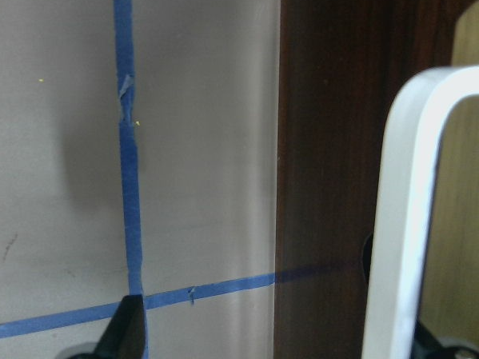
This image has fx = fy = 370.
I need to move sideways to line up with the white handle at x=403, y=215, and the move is 2 inches to the right.
